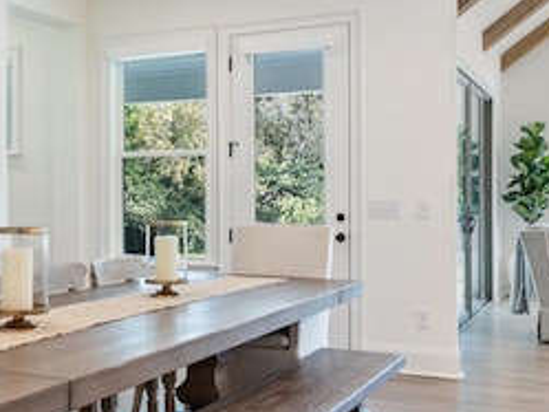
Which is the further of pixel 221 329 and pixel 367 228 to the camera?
pixel 367 228

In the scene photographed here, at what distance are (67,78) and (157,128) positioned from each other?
854 mm

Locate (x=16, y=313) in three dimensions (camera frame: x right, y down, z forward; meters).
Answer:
(-0.72, 0.30, 2.09)

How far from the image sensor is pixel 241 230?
427 centimetres

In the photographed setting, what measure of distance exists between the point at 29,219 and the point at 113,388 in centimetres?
481

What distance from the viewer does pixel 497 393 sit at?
490 centimetres

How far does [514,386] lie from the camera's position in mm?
5108

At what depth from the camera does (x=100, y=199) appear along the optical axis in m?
6.12

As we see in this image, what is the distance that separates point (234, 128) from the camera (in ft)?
19.0

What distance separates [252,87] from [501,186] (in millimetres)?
5185

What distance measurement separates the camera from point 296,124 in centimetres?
566

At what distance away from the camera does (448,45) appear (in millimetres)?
5273

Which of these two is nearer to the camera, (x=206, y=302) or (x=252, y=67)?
(x=206, y=302)

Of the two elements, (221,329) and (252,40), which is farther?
(252,40)

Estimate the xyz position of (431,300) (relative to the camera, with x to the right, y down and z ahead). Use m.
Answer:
(0.97, 0.61, 5.31)

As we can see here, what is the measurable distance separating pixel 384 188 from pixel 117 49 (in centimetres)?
231

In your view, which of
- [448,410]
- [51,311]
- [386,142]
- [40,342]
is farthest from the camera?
[386,142]

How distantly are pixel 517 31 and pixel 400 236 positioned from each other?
505 cm

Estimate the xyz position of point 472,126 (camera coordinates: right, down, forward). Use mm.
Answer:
(1905, -789, 8292)

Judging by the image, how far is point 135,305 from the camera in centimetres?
274

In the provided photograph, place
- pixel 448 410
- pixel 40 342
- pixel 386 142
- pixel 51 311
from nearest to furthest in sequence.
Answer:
pixel 40 342, pixel 51 311, pixel 448 410, pixel 386 142

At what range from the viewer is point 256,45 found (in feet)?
18.7

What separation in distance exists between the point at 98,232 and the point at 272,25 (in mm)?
2088
